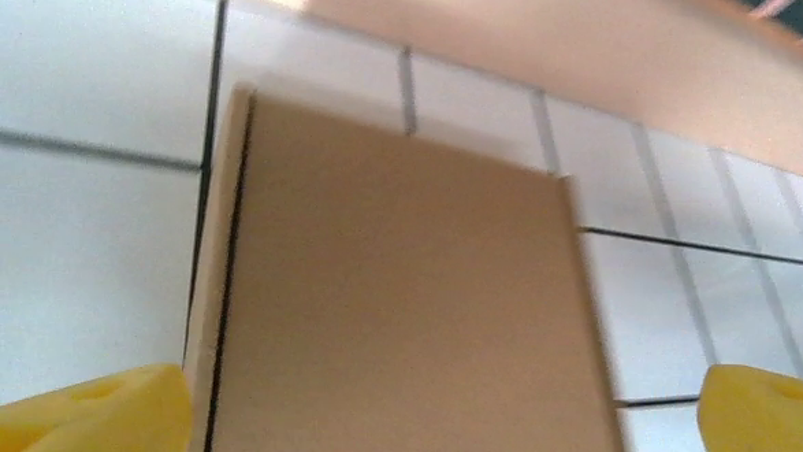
i need the depth for the paper box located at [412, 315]
Answer:
About 0.182m
How far to the left or right of where the gripper is pointing is the paper box?
Answer:
0.010m to the left
